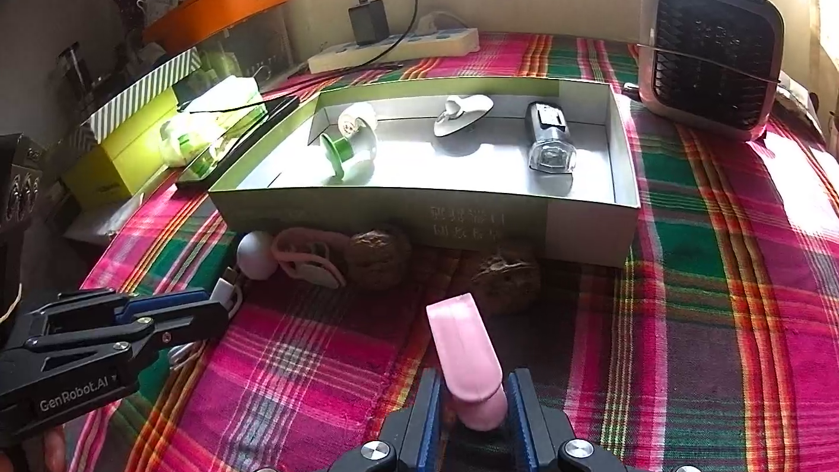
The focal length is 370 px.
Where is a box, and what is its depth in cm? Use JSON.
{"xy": [523, 223], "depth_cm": 15.0}
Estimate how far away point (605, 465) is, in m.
0.070
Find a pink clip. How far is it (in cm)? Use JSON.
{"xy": [465, 358], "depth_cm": 11.3}
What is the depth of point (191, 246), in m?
0.214
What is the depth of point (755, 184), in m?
0.195
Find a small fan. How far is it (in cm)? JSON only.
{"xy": [708, 51], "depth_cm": 18.4}
